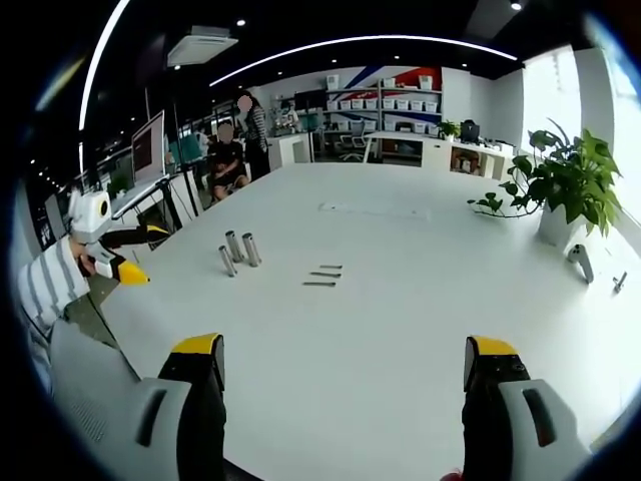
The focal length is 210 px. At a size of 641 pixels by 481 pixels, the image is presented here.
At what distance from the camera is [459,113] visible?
3586 millimetres

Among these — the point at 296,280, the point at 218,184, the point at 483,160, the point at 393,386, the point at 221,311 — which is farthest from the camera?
the point at 483,160

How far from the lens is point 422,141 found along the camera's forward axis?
7.931 ft

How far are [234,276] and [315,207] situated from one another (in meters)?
0.312

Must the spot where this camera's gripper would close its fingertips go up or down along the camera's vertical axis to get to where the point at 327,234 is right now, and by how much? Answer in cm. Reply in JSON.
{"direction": "up", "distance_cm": 8.5}

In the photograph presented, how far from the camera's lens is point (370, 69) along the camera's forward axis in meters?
3.836

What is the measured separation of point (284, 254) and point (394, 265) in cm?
21.1

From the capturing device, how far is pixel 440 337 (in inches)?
9.31

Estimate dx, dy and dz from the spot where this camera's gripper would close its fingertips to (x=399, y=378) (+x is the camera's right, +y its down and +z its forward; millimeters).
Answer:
(70, 89, 74)

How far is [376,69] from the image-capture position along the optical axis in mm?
3791

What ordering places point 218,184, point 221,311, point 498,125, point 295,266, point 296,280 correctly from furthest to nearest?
point 498,125 > point 218,184 > point 295,266 > point 296,280 > point 221,311

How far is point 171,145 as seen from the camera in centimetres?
139.8

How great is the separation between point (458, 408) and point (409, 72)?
18.746 ft

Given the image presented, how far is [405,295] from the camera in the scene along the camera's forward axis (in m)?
0.307

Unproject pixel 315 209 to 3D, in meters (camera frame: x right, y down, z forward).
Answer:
(-0.049, -0.099, 0.581)

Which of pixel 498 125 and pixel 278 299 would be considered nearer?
pixel 278 299

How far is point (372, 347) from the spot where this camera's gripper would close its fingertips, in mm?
137

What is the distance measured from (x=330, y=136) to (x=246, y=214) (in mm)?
5064

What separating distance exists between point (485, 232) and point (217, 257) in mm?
640

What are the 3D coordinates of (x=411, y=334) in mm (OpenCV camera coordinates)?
(100, 115, 248)

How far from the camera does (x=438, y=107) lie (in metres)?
3.740

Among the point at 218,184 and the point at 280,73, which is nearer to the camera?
the point at 218,184

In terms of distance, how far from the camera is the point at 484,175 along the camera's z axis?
2.715 meters

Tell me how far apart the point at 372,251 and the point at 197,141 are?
1908mm

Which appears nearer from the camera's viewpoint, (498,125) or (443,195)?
(443,195)

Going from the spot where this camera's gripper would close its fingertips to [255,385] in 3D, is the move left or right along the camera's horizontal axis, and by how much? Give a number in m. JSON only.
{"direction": "left", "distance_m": 0.096}

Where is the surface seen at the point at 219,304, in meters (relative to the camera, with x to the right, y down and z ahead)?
(-0.190, 0.097, 0.309)
